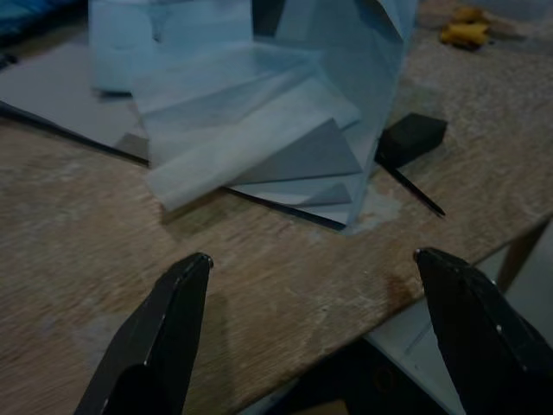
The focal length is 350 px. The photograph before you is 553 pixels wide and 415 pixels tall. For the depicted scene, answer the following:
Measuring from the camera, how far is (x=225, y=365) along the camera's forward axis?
111mm

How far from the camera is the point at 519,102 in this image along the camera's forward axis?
0.626 feet

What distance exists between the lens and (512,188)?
6.11 inches

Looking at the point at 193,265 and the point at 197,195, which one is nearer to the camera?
the point at 193,265

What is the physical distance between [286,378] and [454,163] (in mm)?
121

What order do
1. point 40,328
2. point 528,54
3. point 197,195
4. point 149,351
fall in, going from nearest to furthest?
point 149,351 → point 40,328 → point 197,195 → point 528,54

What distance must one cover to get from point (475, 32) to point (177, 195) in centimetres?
20.7

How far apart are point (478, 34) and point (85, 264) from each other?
0.249 m

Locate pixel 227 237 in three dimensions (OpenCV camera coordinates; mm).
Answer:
(-21, 11, 139)

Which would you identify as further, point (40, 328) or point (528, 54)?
point (528, 54)

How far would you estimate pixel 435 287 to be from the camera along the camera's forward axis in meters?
0.096

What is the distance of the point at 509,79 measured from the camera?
0.668 ft

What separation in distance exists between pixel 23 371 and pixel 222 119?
12.2cm

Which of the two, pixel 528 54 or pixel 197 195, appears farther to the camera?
pixel 528 54

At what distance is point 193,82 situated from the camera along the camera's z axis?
0.586ft

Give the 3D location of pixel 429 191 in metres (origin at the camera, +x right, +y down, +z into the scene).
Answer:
(0.065, -0.007, 0.154)

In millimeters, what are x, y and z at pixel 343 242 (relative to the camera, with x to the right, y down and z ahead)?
(25, 13, 138)

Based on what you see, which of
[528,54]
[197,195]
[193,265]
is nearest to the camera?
[193,265]

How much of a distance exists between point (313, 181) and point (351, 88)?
61 millimetres

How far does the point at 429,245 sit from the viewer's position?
5.43 inches

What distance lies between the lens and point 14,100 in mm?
182

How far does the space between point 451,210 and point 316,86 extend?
0.087m

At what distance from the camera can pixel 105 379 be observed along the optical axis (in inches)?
2.47
